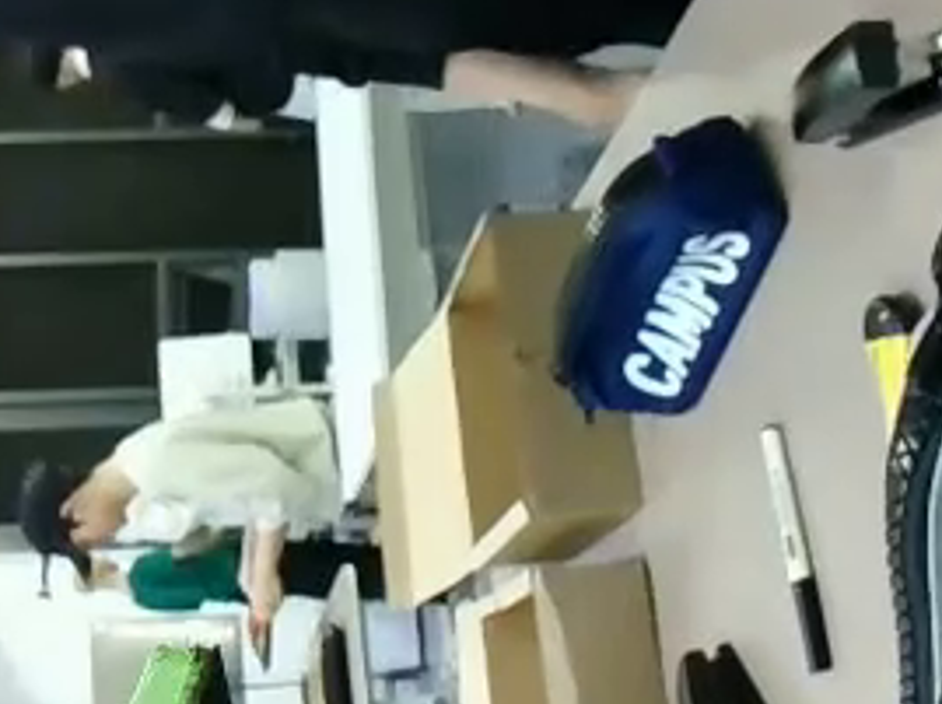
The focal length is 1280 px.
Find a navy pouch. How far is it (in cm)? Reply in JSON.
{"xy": [691, 222], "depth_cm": 66.9}
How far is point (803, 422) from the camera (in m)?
0.659
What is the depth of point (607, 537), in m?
0.957
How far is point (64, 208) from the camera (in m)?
6.444
